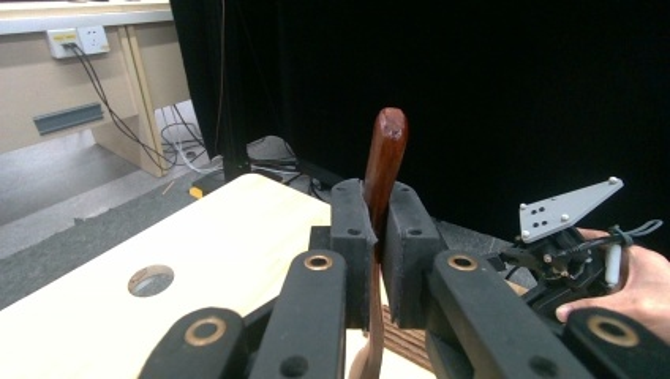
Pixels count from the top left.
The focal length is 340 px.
Is the point at (542,35) further away from the camera than the point at (179,128)?
nope
From the camera's point of view, is the point at (653,269) or the point at (46,165) farther away?
the point at (46,165)
Checking: how far is the point at (161,33) from my camera right now, in m?
roughly 1.39 metres
How far do you reckon the point at (127,195) is from the point at (46,165), in m?
roughly 0.52 metres
Find out if the point at (127,195) is farther than 2 metres from the camera
nope
i need the depth for the point at (598,199)
Measure in m.
roughly 0.29 metres
Based on this photo, what's the distance between the point at (598,199) and the point at (542,35), in m?
roughly 0.78 metres
